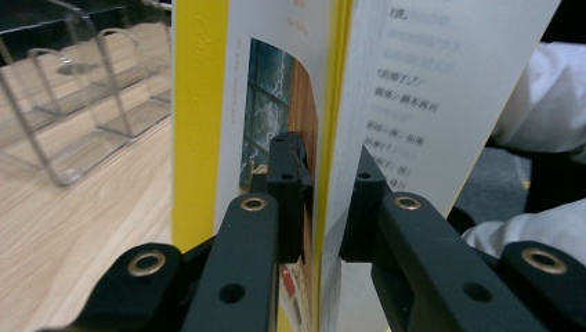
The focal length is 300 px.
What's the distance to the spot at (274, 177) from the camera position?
Roughly 8.4 centimeters
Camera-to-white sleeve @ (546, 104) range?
Roughly 32.5 centimeters
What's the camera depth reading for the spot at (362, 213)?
Roughly 8.3 centimeters
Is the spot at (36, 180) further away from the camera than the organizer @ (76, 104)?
No
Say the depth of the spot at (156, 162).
Roughly 28.9 centimeters
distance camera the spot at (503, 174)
Roughly 127.1 centimeters
